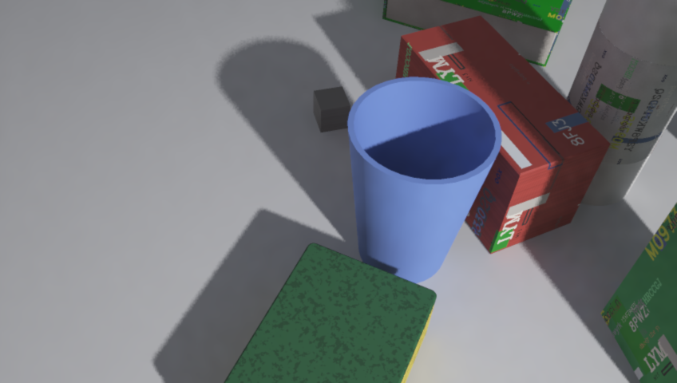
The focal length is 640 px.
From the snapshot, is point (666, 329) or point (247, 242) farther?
point (247, 242)

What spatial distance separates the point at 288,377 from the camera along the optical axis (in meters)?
0.294

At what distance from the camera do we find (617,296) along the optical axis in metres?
0.347

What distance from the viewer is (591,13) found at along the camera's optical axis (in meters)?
0.565

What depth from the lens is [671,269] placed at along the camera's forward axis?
0.302m

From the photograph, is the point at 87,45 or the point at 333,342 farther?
the point at 87,45

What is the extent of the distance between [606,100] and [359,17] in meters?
0.249

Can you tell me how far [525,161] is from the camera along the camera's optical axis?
1.122ft

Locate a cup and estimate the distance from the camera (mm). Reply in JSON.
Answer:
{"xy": [419, 148], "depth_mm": 368}

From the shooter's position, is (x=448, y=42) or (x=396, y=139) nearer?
(x=396, y=139)

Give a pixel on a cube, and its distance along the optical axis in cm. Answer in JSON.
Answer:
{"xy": [331, 108], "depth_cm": 44.1}

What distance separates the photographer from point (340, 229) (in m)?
0.400

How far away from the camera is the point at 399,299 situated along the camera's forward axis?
32.3 cm

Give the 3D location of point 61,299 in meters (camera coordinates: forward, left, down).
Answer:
(0.361, 0.156, 0.061)

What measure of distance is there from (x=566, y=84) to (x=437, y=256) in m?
0.224

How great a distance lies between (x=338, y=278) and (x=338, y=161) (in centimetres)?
12.6

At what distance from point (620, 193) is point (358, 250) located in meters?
0.176

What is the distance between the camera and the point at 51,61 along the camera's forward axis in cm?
49.5

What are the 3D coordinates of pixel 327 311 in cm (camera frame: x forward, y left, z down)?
(31.7, 0.5, 5.9)
